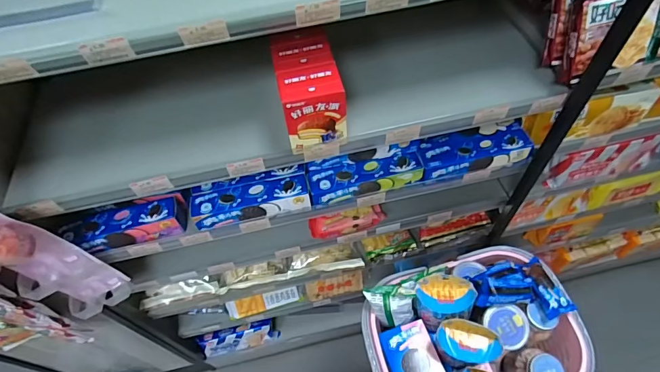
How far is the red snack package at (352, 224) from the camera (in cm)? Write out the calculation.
Endpoints: (309, 231), (385, 214)
True span ≈ 17.0 cm
Span in pixels = √((385 - 309)² + (231 - 214)²) = 78 px
Focal length ≈ 400 px
Distance from the camera = focal length × true span / span in pixels = 400 × 17.0 / 78 = 87.2 cm
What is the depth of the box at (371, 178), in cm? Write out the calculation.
Endpoints: (308, 186), (420, 159)
True span ≈ 21.6 cm
Span in pixels = √((420 - 308)² + (186 - 159)²) = 115 px
Distance from the camera = focal length × true span / span in pixels = 400 × 21.6 / 115 = 75.1 cm
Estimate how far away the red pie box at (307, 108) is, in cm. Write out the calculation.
Endpoints: (304, 69), (321, 143)
True span ≈ 11.0 cm
Span in pixels = √((321 - 304)² + (143 - 69)²) = 76 px
Distance from the camera = focal length × true span / span in pixels = 400 × 11.0 / 76 = 57.9 cm
